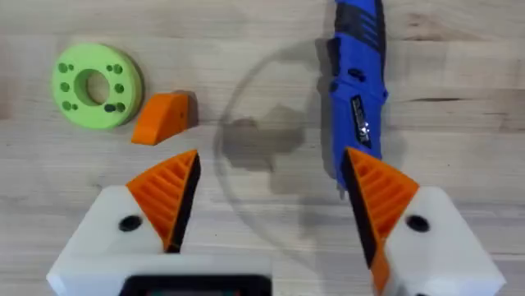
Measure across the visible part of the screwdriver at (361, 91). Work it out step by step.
Physical size ≈ 5.3 cm
Edges: (330, 93), (386, 91)
Size in pixels = √((386 − 330)² + (93 − 91)²) = 56 px
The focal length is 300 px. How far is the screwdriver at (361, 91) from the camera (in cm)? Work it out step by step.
Distance = focal length × physical size / size in pixels = 300 × 5.3 / 56 = 28.4 cm
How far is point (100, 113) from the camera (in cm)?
31.2
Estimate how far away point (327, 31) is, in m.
0.306
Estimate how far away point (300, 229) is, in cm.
34.9
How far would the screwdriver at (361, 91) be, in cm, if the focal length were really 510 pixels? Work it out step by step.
Distance = focal length × physical size / size in pixels = 510 × 5.3 / 56 = 48.3 cm
